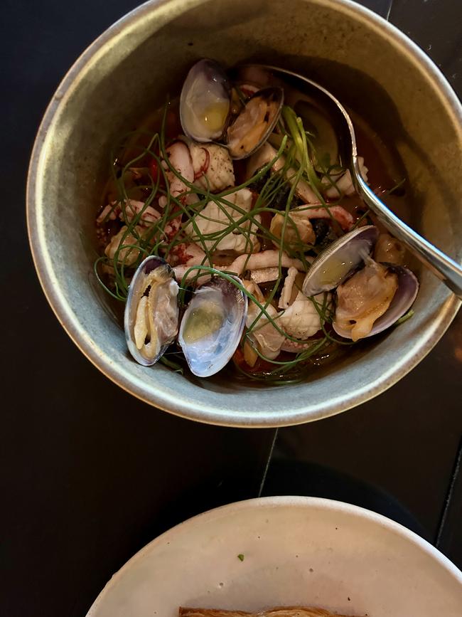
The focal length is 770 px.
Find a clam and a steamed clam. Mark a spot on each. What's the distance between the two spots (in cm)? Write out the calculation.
Clam: pixel (151, 311), depth ≈ 27.6 cm
Steamed clam: pixel (361, 285), depth ≈ 28.5 cm
Offset across the image ≈ 7.7 cm
Depth offset = 28.5 - 27.6 = 0.9 cm
Distance = √(offset across the image² + depth offset²) = √(7.7² + 0.9²) = 7.8 cm
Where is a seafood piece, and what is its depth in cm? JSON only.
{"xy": [246, 262], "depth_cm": 29.7}
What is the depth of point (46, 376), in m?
0.318
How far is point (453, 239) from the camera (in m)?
0.263
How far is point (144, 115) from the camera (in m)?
0.296
